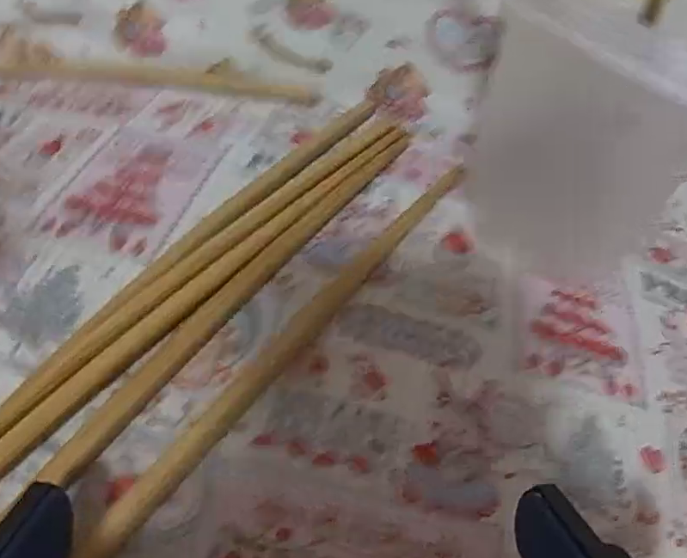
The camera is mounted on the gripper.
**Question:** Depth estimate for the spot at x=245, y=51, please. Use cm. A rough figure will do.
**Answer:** 23 cm

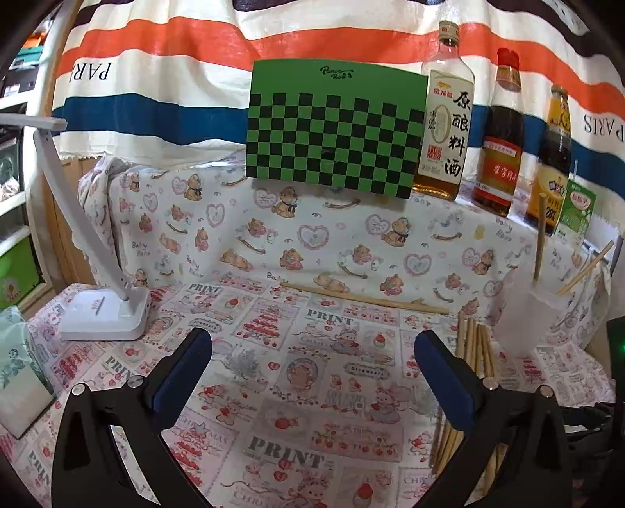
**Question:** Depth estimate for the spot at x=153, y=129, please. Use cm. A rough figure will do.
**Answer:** 24 cm

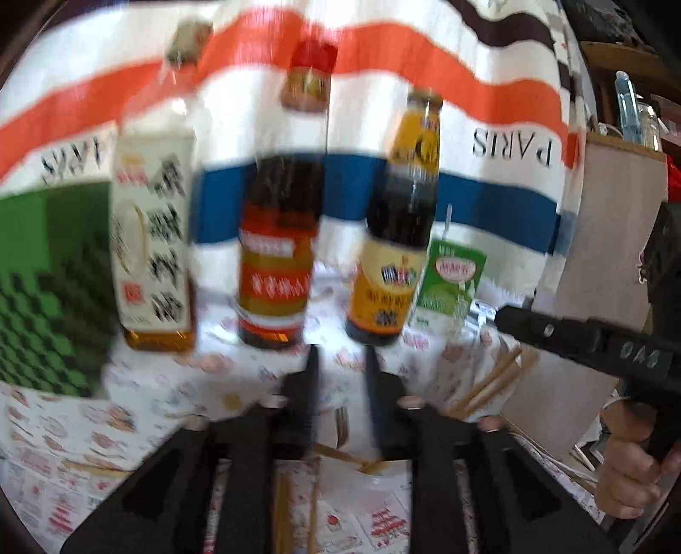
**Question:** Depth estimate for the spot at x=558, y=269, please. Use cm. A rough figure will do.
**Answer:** 28 cm

